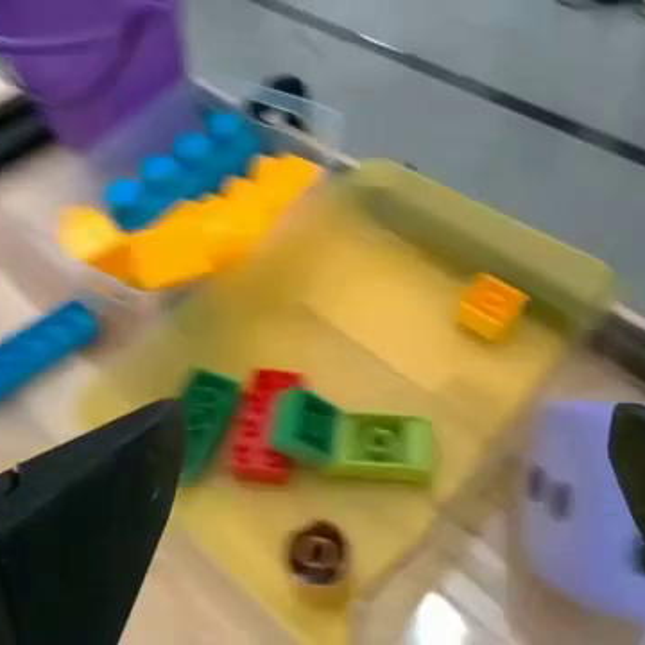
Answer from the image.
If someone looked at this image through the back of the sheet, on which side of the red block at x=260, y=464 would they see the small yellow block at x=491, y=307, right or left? Left.
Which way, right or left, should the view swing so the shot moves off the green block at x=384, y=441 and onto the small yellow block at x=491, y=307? Right.
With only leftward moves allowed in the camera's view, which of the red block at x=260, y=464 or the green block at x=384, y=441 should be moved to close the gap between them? The green block.
